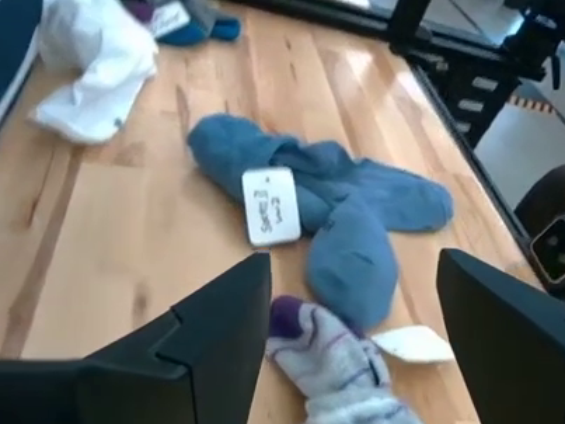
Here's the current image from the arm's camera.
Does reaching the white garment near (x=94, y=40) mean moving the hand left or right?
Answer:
left
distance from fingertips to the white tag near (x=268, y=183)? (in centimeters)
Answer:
~20.7 centimeters
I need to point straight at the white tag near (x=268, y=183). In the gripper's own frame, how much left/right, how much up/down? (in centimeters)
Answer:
left: 4.4 centimeters; down: 4.4 centimeters
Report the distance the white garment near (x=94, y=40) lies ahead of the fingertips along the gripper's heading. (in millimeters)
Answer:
~276 millimeters
